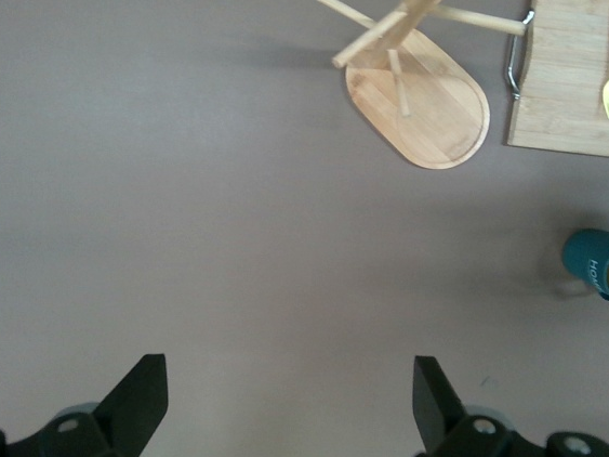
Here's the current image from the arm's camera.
- the spot at pixel (590, 83) depth from viewpoint: 54.3 cm.
- the spot at pixel (169, 308) → the spot at pixel (590, 83) length: 66.8 cm.
- farther of the spot at pixel (323, 443) and the spot at pixel (203, 82): The spot at pixel (323, 443).
- depth at the spot at pixel (166, 169): 59.6 cm.
- the spot at pixel (160, 182) depth estimate: 59.9 cm.
- Distance (the spot at pixel (166, 169), the spot at pixel (323, 443)): 48.5 cm.
- the spot at pixel (301, 242) distance to camera: 60.9 cm.
- the spot at pixel (169, 308) range from camera: 63.2 cm.
